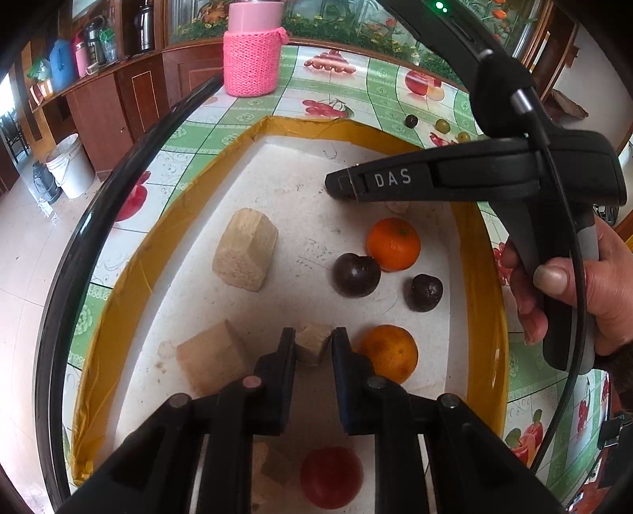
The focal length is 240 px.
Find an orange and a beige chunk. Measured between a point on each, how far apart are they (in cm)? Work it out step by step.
Orange: pixel (390, 346), depth ~ 10.7 cm
Beige chunk: pixel (242, 257), depth ~ 11.5 cm
Offset in the image plane ~ 8.2 cm
Depth offset = 11.5 - 10.7 = 0.8 cm
Straight-line distance = sqrt(offset in the image plane**2 + depth offset**2) = sqrt(8.2**2 + 0.8**2) = 8.2 cm
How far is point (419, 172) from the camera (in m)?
0.07
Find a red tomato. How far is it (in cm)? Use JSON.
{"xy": [330, 471], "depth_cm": 7.7}
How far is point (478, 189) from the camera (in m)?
0.06
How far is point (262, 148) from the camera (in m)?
0.19
